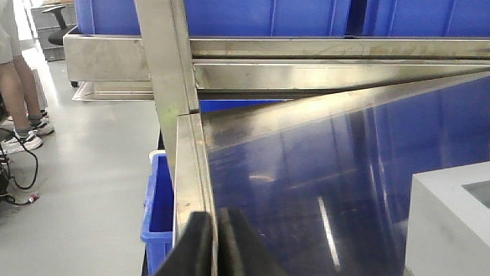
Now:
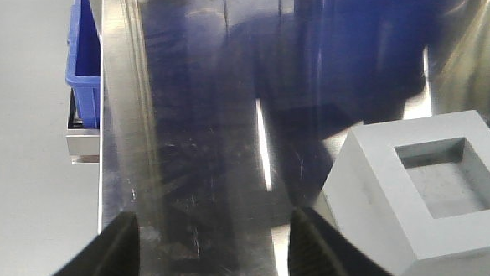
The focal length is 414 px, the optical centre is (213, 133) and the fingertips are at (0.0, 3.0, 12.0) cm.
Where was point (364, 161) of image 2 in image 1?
[435, 200]
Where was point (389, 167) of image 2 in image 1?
[462, 200]
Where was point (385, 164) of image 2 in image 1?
[457, 197]
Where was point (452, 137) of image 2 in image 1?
out of view
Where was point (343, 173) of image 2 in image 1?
[419, 227]
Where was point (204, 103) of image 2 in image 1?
[267, 203]
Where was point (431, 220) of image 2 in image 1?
out of view
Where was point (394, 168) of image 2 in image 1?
[467, 200]
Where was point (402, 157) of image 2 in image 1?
[475, 195]
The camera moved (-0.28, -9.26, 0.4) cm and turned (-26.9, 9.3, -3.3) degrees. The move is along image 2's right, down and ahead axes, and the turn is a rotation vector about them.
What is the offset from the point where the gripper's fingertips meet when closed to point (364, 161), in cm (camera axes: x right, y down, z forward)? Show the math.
In image 1: (435, 200)
Lens distortion: small
Corrected for the turn = (435, 200) rotated by (26.9, -9.3, 3.3) degrees = (360, 13)
Disparity in y = 13 − 161 = -148 px
Pixels from centre = 13 − 133 = -120 px
Depth = (focal length × move down − pixels from centre × move ahead) / disparity = (414 × (-9.26) − (-120) × 0.4) / (-148) = (-3833.64 − (-48)) / (-148) = -3785.64 / (-148) = 25.6 cm
Right of the camera = (x − centre x) × depth / focal length = (364 − 213) × 25.6 / 414 = 9.3 cm
Down from the camera = (y − centre y) × depth / focal length = (161 − 133) × 25.6 / 414 = 1.7 cm
Offset = (right, down, depth) − fingertips = (9.3, 1.7, 25.6) − (0.0, 3.0, 12.0) = (9.3, -1.3, 13.6) cm
If I closed now, would that point be between the fingertips? no
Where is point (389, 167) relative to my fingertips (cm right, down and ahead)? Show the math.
In image 1: (462, 200)
Lens distortion: small
Corrected for the turn = (462, 200) rotated by (26.9, -9.3, 3.3) degrees = (384, 15)
Disparity in y = 15 − 167 = -152 px
Pixels from centre = 15 − 133 = -118 px
Depth = (focal length × move down − pixels from centre × move ahead) / disparity = (414 × (-9.26) − (-118) × 0.4) / (-152) = (-3833.64 − (-47.2)) / (-152) = -3786.44 / (-152) = 24.9 cm
Right of the camera = (x − centre x) × depth / focal length = (389 − 213) × 24.9 / 414 = 10.6 cm
Down from the camera = (y − centre y) × depth / focal length = (167 − 133) × 24.9 / 414 = 2.0 cm
Offset = (right, down, depth) − fingertips = (10.6, 2.0, 24.9) − (0.0, 3.0, 12.0) = (10.6, -1.0, 12.9) cm
If I closed now, would that point be between the fingertips? no
